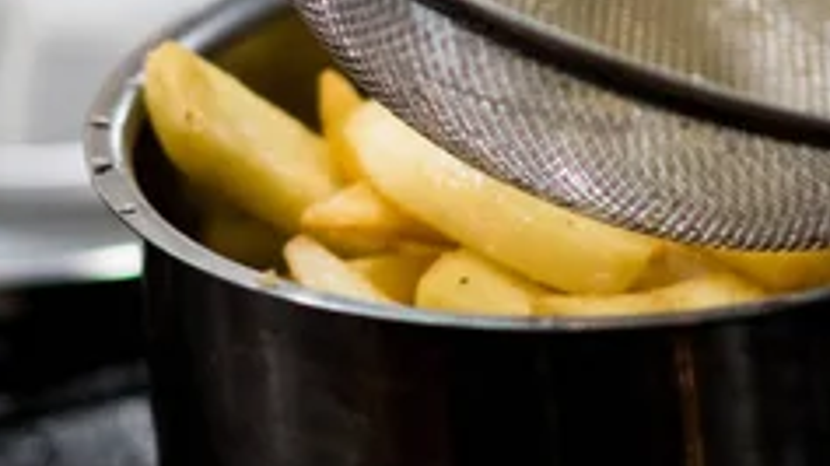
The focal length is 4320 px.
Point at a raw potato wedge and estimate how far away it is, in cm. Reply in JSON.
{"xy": [495, 211], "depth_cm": 66.7}
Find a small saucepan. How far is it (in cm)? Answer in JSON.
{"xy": [614, 453], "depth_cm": 62.6}
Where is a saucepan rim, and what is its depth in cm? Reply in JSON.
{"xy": [267, 8], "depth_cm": 71.7}
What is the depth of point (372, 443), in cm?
62.9
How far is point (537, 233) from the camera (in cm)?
66.3
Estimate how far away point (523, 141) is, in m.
0.654
